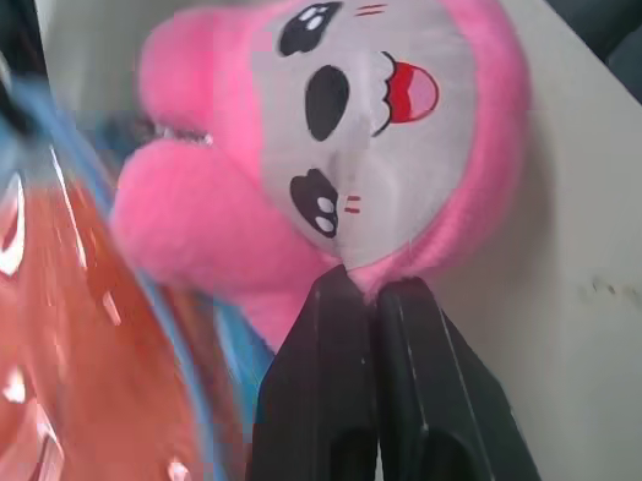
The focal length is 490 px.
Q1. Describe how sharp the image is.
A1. Soft and somewhat blurry

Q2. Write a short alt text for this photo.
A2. A black gripper holds a pink plush toy with a smiling face above a pale surface.

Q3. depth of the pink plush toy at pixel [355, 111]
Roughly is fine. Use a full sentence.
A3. The depth of the pink plush toy at pixel [355, 111] is 4 inches.

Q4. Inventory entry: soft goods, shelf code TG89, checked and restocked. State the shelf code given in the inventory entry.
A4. The shelf code is TG89.

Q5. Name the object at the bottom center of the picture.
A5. It is a black two-fingered gripper.

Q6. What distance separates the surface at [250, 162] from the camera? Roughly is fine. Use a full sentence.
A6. The distance from the camera to the surface at [250, 162] comes out to 4 inches.

